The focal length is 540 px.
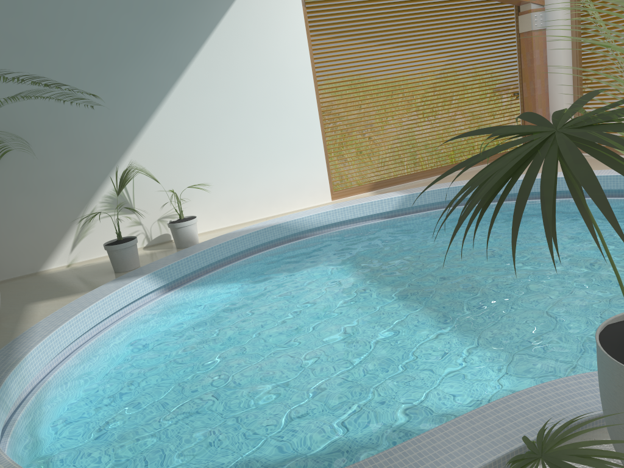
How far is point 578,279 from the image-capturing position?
5.00m

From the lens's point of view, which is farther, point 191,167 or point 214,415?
point 191,167

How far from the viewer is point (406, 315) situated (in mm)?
4817

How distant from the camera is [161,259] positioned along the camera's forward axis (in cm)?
671

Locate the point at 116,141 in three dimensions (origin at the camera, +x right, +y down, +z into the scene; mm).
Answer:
(-2688, -1275, 7413)

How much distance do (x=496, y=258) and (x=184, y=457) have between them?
154 inches

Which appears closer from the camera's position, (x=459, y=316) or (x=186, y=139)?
(x=459, y=316)

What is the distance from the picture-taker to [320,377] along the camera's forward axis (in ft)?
13.2

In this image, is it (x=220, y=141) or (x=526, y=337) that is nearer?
(x=526, y=337)

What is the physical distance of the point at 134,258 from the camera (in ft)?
22.2

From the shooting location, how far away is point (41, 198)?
23.6 feet

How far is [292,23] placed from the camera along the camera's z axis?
8.02 metres

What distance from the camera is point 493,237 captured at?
21.6ft

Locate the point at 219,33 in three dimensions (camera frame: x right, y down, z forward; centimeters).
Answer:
(-132, -284, 766)

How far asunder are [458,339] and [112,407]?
2.71m

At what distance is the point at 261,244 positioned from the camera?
25.0 feet

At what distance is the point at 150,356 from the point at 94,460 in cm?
142

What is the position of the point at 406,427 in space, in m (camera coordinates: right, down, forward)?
(0.57, 1.18, 3.29)

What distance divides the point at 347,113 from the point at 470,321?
1226cm

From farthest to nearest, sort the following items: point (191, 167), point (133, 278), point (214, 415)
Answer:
point (191, 167) → point (133, 278) → point (214, 415)

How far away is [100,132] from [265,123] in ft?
7.67

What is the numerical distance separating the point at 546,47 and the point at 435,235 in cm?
474

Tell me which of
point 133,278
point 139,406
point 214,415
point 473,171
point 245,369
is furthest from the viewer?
point 473,171
